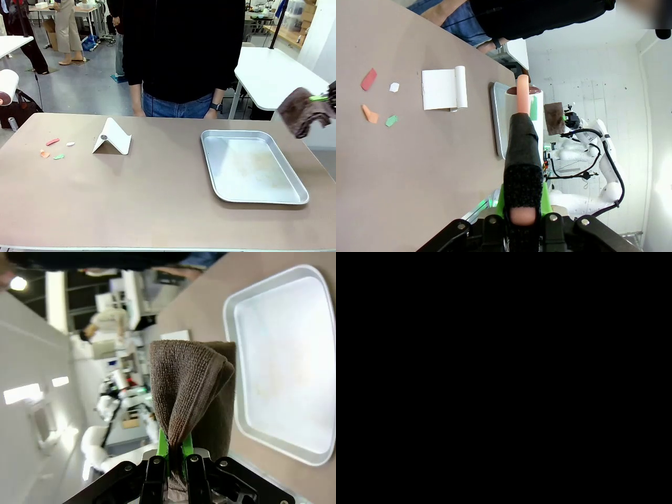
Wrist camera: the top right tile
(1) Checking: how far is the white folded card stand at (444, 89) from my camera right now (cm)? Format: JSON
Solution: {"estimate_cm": 51.2}
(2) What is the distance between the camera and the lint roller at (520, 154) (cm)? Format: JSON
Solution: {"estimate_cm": 9.8}
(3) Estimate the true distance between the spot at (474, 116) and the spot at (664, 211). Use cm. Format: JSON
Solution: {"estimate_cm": 347.9}
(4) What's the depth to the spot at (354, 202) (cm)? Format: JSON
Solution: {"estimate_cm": 28.2}
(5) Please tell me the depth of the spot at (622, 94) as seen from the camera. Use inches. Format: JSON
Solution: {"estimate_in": 129.9}
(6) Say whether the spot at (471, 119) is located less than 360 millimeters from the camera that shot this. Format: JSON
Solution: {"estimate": false}
